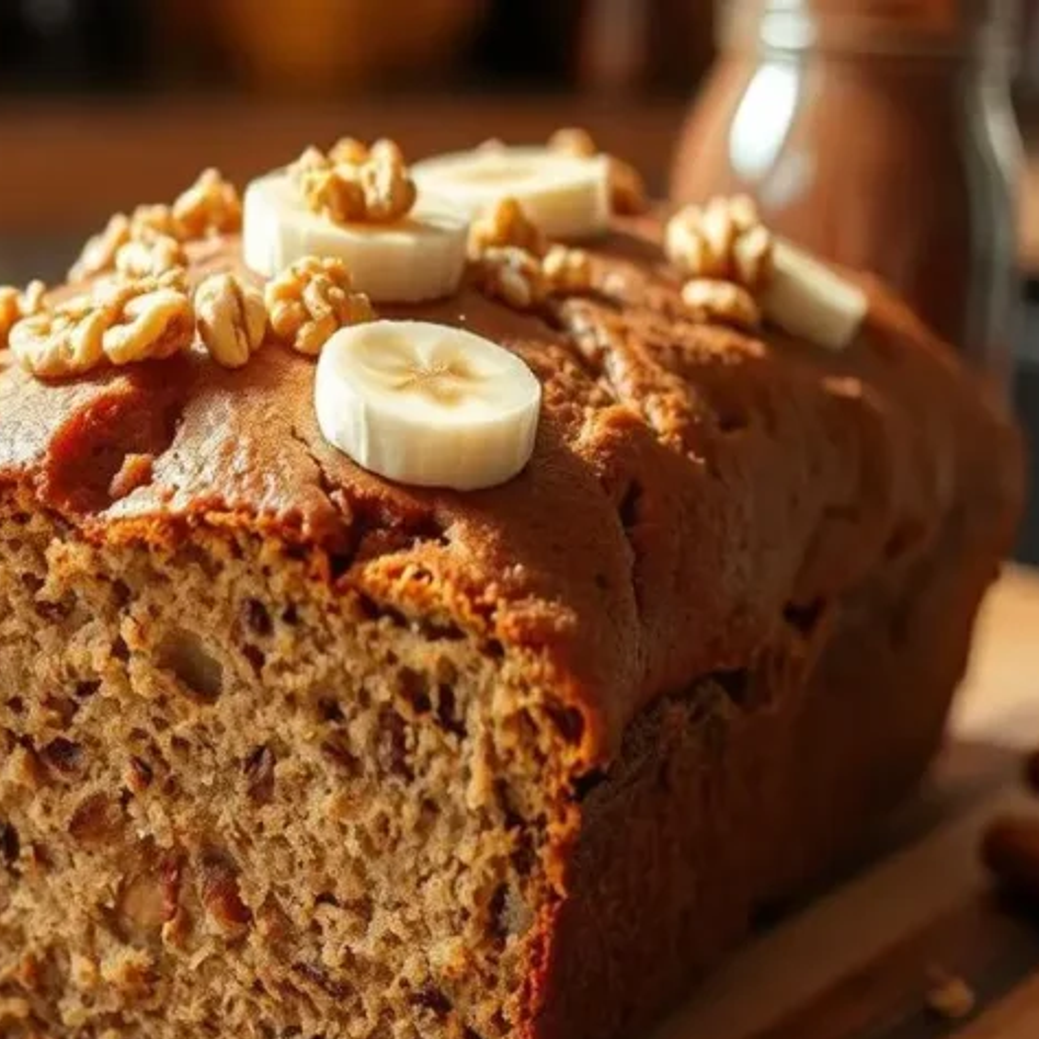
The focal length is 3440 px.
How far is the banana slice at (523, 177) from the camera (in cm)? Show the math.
Endpoints: (412, 174), (612, 201)
Actual span: about 3.2 cm
Apparent span = sqrt((612 - 412)^2 + (201 - 174)^2) = 202 px
Distance from the camera = focal length * actual span / apparent span = 3440 * 3.2 / 202 = 54.5 cm
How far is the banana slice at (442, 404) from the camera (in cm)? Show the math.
Endpoints: (313, 404), (542, 404)
Actual span: about 3.0 cm
Apparent span = 542 - 313 = 229 px
Distance from the camera = focal length * actual span / apparent span = 3440 * 3.0 / 229 = 45.1 cm
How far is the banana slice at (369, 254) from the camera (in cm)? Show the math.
Endpoints: (243, 222), (466, 261)
Actual span: about 3.2 cm
Apparent span = sqrt((466 - 243)^2 + (261 - 222)^2) = 226 px
Distance from the camera = focal length * actual span / apparent span = 3440 * 3.2 / 226 = 48.7 cm
